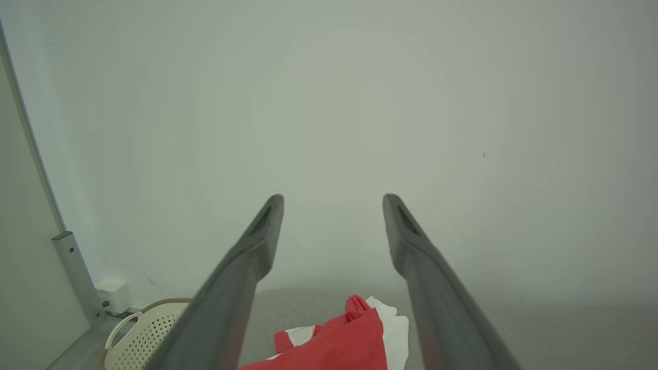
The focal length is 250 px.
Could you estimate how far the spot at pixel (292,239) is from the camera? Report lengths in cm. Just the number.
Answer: 55.4
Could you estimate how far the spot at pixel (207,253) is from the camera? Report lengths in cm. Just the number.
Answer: 59.3
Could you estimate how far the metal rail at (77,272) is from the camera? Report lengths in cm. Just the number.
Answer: 60.6
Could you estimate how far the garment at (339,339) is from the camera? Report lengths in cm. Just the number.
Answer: 25.3
